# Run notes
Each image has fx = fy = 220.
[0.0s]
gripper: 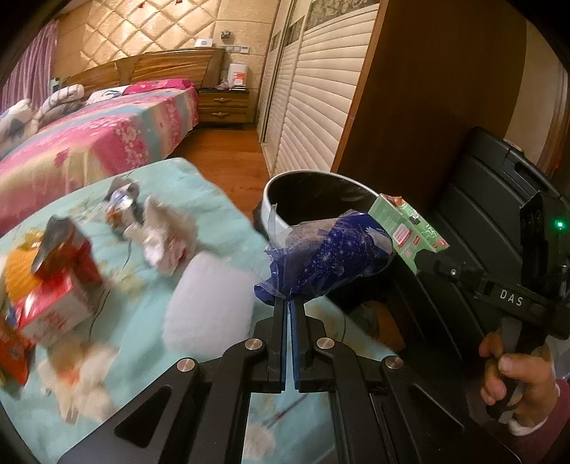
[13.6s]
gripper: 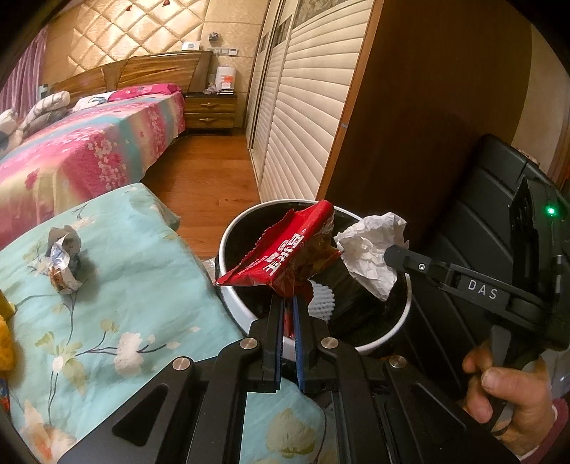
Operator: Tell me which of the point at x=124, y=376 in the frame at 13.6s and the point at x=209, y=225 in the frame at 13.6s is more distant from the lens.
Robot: The point at x=209, y=225 in the frame at 13.6s
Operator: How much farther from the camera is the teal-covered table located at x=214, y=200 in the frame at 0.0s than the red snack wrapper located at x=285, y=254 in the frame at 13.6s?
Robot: 0.196 m
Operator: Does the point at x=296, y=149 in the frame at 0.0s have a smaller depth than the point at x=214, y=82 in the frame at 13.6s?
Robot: Yes
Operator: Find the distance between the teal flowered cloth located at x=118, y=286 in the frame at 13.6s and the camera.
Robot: Roughly 0.163 m
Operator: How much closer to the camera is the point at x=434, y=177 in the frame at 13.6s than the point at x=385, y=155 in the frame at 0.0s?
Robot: 0.073 m
